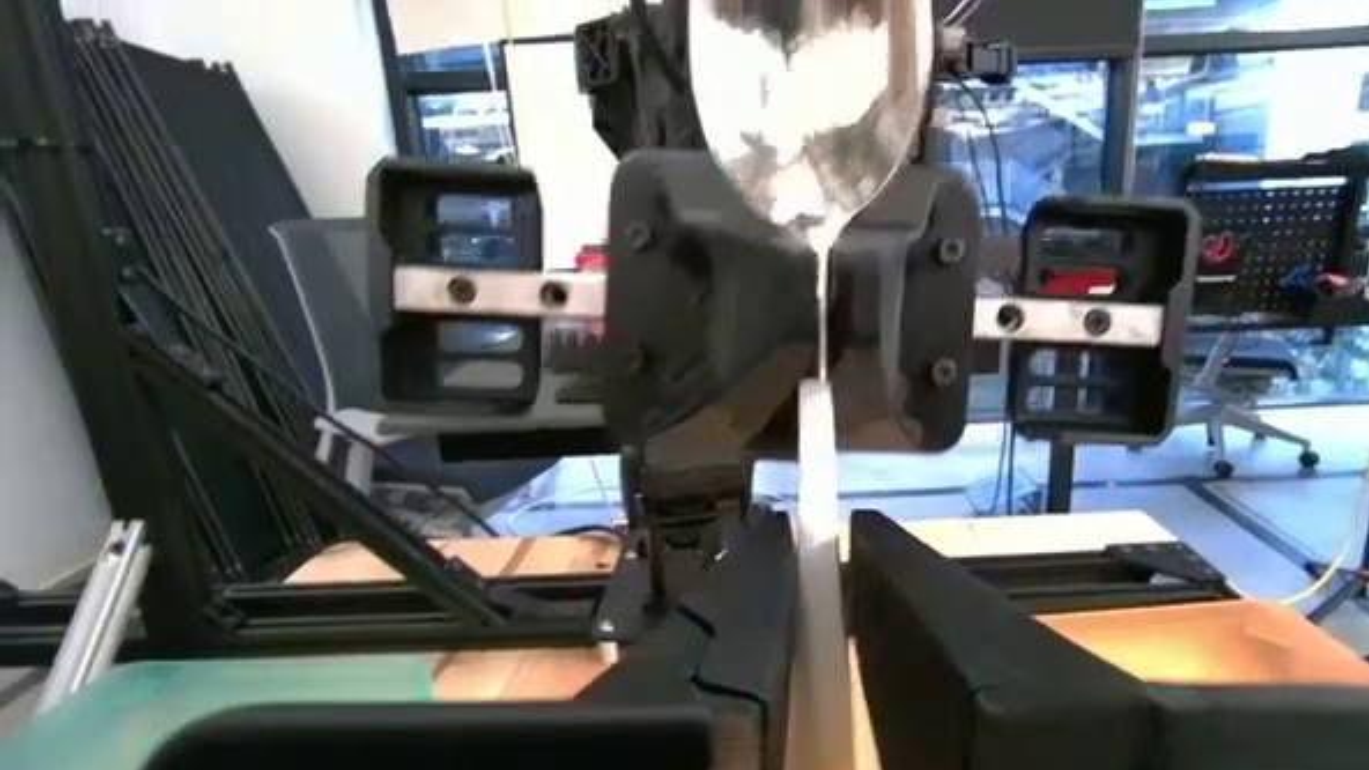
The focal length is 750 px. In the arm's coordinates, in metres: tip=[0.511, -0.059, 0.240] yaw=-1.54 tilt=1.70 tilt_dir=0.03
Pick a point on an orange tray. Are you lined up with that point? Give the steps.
Orange tray: at (1240, 641)
Going straight down, the gripper lands at: (826, 542)
Gap right in the image ≈ 0.256 m
Gap up in the image ≈ 0.277 m (measured parallel to the ground, though from here the point appears below the landing spot)
Image right, in the arm's axes = (cos(yaw), sin(yaw)) = (cos(-1.54), sin(-1.54)) = (0.031, -1.000)
Image up, in the arm's axes = (-sin(yaw), cos(yaw)) = (1.000, 0.031)
Move = gap right × image right + gap up × image up = 0.256 × (0.031, -1.000) + 0.277 × (1.000, 0.031) = (0.285, -0.247) m
Target = tip + move = (0.511, -0.059) + (0.285, -0.247) = (0.796, -0.306) m
Length of the move = √(0.285² + (-0.247)²) = 0.377 m
Lined up (within 0.02 m)? 0.377 ≥ 0.02, so no
